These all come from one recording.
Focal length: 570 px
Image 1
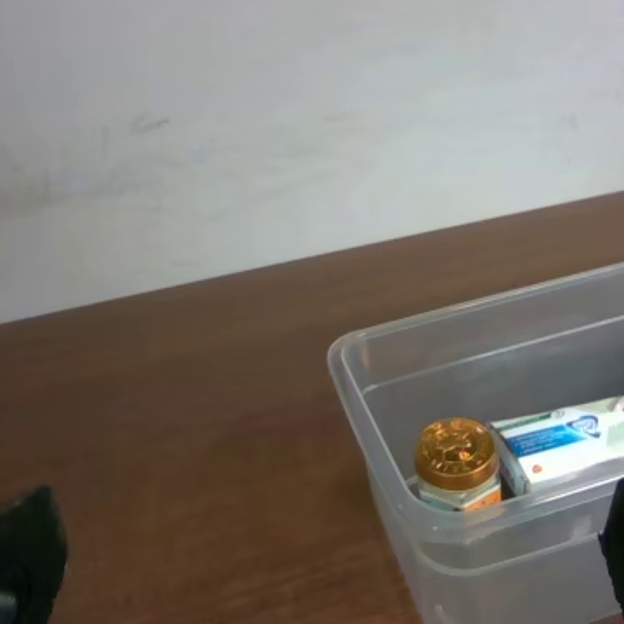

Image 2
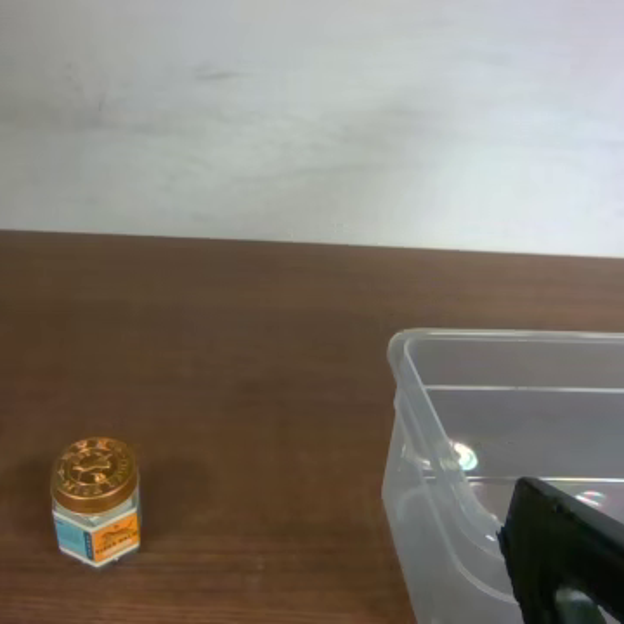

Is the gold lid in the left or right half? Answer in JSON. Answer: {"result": "left"}
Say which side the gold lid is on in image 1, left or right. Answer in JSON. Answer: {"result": "right"}
